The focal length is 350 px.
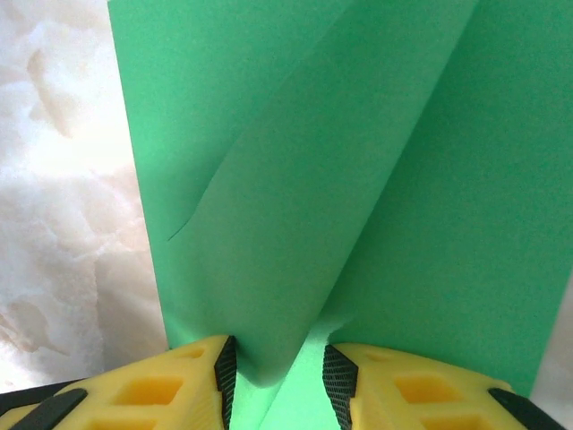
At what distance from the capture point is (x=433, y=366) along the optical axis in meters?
0.071

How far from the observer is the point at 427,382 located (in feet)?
0.232

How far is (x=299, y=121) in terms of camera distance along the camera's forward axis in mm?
69

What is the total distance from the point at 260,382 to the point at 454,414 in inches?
2.26

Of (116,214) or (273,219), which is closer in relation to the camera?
(273,219)

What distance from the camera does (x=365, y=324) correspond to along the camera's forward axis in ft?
0.267

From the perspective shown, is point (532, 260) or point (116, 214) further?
point (116, 214)

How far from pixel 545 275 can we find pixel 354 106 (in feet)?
0.152

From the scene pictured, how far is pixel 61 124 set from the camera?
0.094m

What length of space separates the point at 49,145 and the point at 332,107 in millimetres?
83

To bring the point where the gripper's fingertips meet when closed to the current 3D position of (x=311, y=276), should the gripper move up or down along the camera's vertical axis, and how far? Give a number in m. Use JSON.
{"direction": "up", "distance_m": 0.022}

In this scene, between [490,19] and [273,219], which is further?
[273,219]

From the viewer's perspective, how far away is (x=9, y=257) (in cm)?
13.1

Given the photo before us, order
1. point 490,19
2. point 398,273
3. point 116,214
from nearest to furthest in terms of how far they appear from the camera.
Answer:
1. point 490,19
2. point 398,273
3. point 116,214

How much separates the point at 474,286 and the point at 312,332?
40 millimetres

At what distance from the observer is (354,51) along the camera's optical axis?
0.061 m

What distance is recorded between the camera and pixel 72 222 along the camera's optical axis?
0.108m

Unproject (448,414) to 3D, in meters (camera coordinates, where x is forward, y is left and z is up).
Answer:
(0.057, -0.027, -0.032)

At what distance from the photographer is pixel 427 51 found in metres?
0.058

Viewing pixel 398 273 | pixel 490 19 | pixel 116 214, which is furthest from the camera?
pixel 116 214

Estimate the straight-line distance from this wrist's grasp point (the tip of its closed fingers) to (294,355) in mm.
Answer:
2

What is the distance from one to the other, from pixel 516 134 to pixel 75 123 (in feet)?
0.329

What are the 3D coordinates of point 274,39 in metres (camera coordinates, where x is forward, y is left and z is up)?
(0.066, 0.002, 0.034)

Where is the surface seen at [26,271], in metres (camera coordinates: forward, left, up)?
(0.130, 0.097, -0.020)

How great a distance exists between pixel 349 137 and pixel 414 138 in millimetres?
12

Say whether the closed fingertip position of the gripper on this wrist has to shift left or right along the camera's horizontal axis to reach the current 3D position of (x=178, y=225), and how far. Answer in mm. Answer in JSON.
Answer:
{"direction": "left", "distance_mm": 29}

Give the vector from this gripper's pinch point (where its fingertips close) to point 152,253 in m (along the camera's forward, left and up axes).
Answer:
(0.006, 0.039, 0.026)
